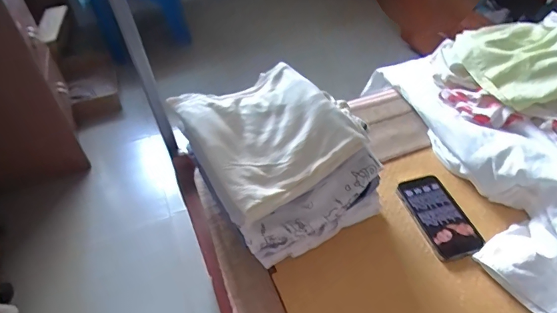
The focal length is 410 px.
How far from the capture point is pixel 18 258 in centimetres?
127.1

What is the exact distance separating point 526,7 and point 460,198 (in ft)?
3.812

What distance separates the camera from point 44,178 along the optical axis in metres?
1.547

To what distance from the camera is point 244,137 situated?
1.919 ft

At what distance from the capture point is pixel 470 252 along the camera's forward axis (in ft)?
1.899

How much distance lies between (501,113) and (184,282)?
3.090 feet

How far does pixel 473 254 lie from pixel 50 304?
3.953 ft

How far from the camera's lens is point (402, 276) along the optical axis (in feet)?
1.864

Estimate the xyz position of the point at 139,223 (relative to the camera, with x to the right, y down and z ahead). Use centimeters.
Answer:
(-43.5, 21.0, 127.8)

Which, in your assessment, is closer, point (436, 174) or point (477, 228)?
point (477, 228)

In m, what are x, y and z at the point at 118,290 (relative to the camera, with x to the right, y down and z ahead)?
(-0.488, 0.411, 1.249)

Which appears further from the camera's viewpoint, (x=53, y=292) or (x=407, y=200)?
(x=53, y=292)

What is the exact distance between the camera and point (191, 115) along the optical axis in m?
0.599

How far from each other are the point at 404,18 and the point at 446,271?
4.543 ft

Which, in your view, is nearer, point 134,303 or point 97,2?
point 134,303

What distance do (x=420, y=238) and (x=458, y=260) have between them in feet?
0.192

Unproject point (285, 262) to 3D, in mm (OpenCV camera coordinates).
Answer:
(10, 153, 586)

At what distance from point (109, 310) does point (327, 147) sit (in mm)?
997

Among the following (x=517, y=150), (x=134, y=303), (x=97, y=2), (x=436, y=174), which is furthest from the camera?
(x=97, y=2)

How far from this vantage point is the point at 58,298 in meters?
1.244

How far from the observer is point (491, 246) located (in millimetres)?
569

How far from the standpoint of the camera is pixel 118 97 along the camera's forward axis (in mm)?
1670

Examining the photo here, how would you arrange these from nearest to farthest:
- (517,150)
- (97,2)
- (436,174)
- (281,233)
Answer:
(281,233) → (517,150) → (436,174) → (97,2)
